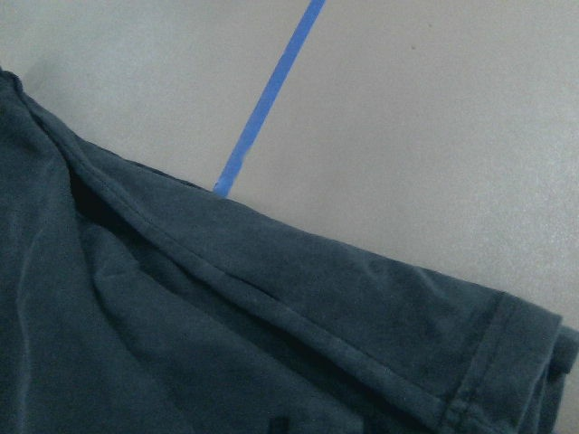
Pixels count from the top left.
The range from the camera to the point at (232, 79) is 27.3 cm.
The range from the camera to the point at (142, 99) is 28.0 cm.
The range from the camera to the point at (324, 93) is 25.6 cm.
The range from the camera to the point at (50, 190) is 23.9 cm.
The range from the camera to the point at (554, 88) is 23.1 cm.
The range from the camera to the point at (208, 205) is 22.7 cm.
